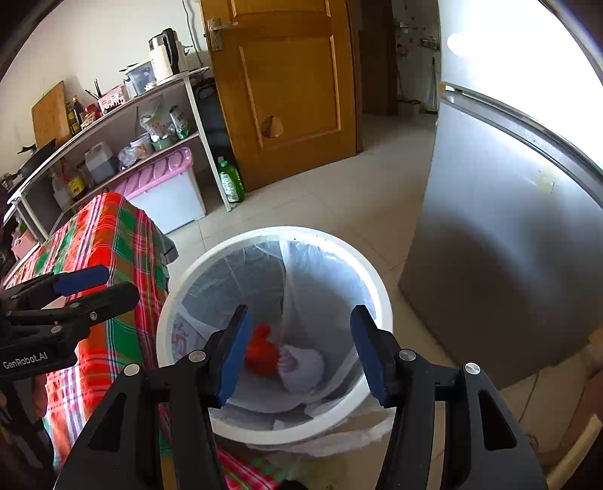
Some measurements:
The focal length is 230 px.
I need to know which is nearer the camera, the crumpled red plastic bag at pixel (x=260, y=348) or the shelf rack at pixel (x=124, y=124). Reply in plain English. The crumpled red plastic bag is in front.
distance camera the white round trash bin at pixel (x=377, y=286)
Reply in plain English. The camera is 21.7 cm from the white round trash bin at pixel (x=377, y=286).
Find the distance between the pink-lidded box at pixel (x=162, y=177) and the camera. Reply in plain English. I'd say 88.6 cm.
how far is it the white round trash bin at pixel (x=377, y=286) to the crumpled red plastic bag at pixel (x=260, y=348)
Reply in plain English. About 19.5 cm.
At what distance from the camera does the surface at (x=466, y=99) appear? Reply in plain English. Its depth is about 24.8 cm.
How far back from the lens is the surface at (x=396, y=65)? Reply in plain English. Close to 183.7 cm.
